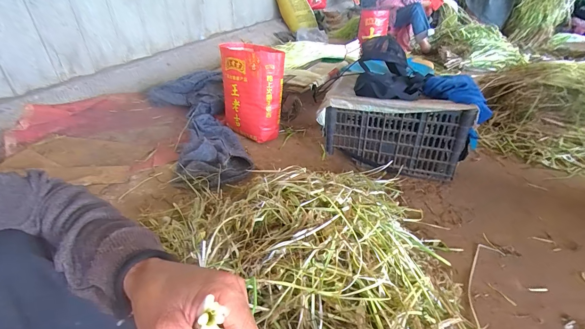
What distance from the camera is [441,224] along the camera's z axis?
920mm

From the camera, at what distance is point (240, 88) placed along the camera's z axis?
1274 mm

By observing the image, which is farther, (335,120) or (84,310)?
(335,120)

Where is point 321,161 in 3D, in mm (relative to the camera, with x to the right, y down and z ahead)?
(122, -11, 1221)

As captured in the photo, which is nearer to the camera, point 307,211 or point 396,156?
point 307,211

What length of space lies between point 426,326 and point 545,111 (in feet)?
4.293

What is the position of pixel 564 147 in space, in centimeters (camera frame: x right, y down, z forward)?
(121.2, -7.7, 129.4)

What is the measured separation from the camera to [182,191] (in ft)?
3.462

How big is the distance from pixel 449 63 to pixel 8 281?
282.5 centimetres

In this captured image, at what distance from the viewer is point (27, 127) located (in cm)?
136.9

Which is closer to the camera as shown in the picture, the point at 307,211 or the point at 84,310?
the point at 84,310

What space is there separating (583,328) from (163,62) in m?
2.516

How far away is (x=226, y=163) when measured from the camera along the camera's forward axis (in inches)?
44.87

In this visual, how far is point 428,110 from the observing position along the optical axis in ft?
3.295

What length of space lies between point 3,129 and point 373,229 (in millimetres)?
1677

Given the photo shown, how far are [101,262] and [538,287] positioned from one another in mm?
950

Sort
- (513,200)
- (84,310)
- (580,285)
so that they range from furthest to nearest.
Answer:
(513,200), (580,285), (84,310)

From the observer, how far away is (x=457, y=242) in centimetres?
85.6

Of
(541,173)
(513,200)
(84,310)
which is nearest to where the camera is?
(84,310)

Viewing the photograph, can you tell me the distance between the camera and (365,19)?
2586 millimetres

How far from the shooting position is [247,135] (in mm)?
1377

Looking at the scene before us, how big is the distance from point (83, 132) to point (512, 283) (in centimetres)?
178.8

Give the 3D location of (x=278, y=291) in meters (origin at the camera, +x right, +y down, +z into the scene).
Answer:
(-0.028, 0.248, 0.564)
